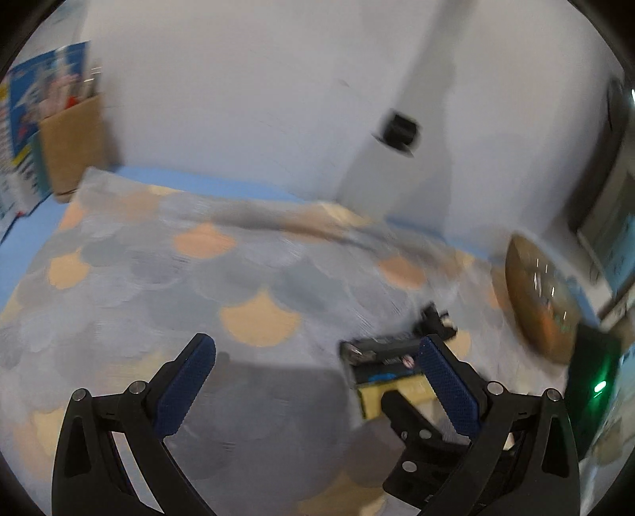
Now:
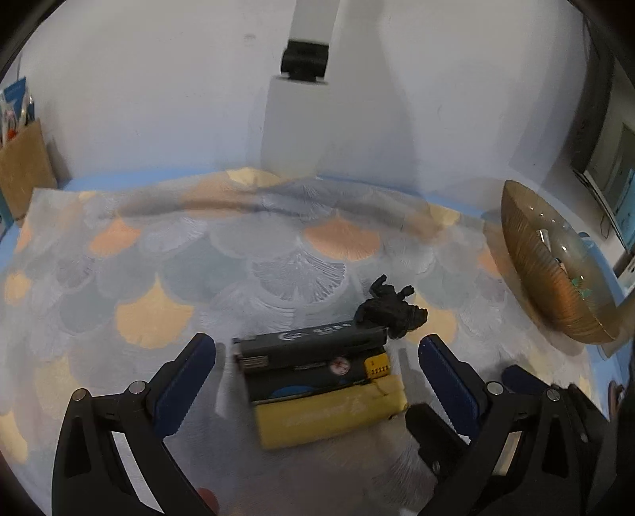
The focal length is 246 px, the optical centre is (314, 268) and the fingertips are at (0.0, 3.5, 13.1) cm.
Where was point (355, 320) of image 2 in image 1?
[414, 332]
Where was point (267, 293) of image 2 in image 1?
[362, 309]
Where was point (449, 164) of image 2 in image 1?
[472, 217]
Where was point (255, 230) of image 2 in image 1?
[346, 259]
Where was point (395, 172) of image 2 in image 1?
[432, 219]
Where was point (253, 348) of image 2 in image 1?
[362, 347]
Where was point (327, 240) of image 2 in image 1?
[394, 272]
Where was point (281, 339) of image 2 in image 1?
[377, 342]
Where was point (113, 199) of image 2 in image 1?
[204, 203]
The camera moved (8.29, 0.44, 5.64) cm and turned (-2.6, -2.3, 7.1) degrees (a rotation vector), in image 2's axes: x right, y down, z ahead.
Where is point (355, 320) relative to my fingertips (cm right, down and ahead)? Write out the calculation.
Match in image 1: (414, 332)
Lens distortion: too large to triangulate
Depth ≈ 14.2 cm
Right of the camera ≈ 2.5 cm
Down from the camera ≈ 3.1 cm
Offset = (right, down, depth) - fingertips = (2.5, 3.1, 14.2) - (0.0, 3.5, 13.1) = (2.5, -0.4, 1.1) cm
Would the fingertips close on that exact spot? maybe
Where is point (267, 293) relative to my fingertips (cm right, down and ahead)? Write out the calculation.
Match in image 1: (362, 309)
Lens distortion: small
With the camera's turn undone = (362, 309) rotated by (2.6, 2.3, -7.1) degrees = (376, 291)
Disparity in x = 376 - 267 = 109 px
Pixels from centre = 376 - 314 = 62 px
Depth = (focal length × move right - pixels from centre × move ahead) / disparity = (246 × 8.29 - 62 × 5.64) / 109 = (2039.34 - 349.68) / 109 = 1689.66 / 109 = 15.5 cm
Right of the camera = (x - centre x) × depth / focal length = (267 - 314) × 15.5 / 246 = -3.0 cm
Down from the camera = (y - centre y) × depth / focal length = (293 - 268) × 15.5 / 246 = 1.6 cm
Offset = (right, down, depth) - fingertips = (-3.0, 1.6, 15.5) - (0.0, 3.5, 13.1) = (-3.0, -1.9, 2.4) cm
Would the fingertips close on that exact spot? no
